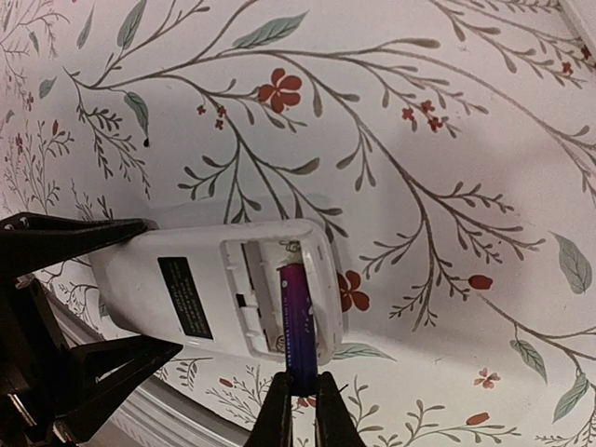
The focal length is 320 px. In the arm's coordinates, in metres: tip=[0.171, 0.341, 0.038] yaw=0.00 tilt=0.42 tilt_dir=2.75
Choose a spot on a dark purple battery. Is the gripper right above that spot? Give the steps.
Dark purple battery: pixel (299, 318)
Spot straight below the gripper: (303, 384)
Gap right in the picture ~ -0.004 m
Gap up in the picture ~ 0.021 m
Picture right, in the arm's axes = (cos(yaw), sin(yaw)) = (cos(0.00), sin(0.00)) = (1.000, 0.000)
Picture up, in the arm's axes = (-sin(yaw), cos(yaw)) = (0.000, 1.000)
Move = gap right * picture right + gap up * picture up = -0.004 * (1.000, 0.000) + 0.021 * (0.000, 1.000) = (-0.004, 0.021) m
Target = tip + move = (0.171, 0.341) + (-0.004, 0.021) = (0.167, 0.362) m
Length of the move = sqrt((-0.004)**2 + 0.021**2) = 0.021 m
Lined up (within 0.02 m)? 0.021 >= 0.02, so no
